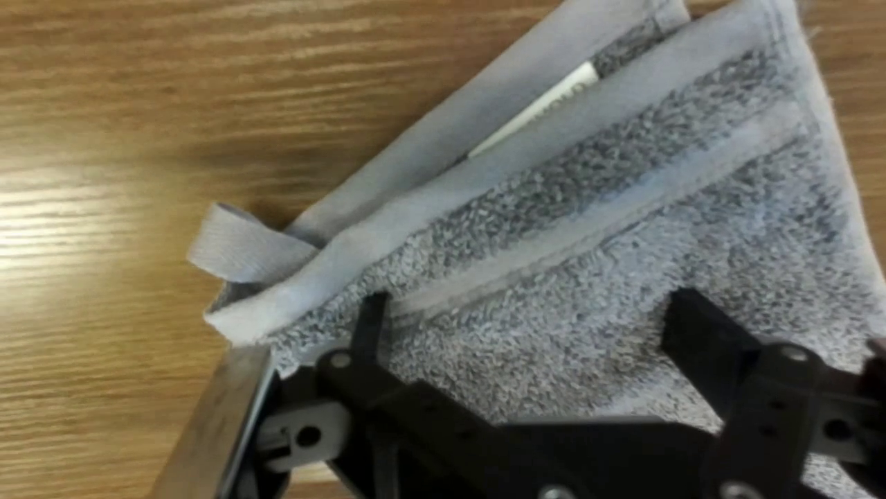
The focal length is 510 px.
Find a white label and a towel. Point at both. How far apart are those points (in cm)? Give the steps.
White label: pixel (583, 77), depth: about 14.0 cm
Towel: pixel (672, 186), depth: about 14.6 cm
Offset in the image plane: about 4.0 cm
Depth offset = 14.6 - 14.0 = 0.6 cm
Distance = sqrt(offset in the image plane^2 + depth offset^2) = sqrt(4.0^2 + 0.6^2) = 4.0 cm
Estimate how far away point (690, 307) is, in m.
0.146
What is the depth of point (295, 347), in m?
0.157
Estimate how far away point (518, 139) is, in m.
0.142
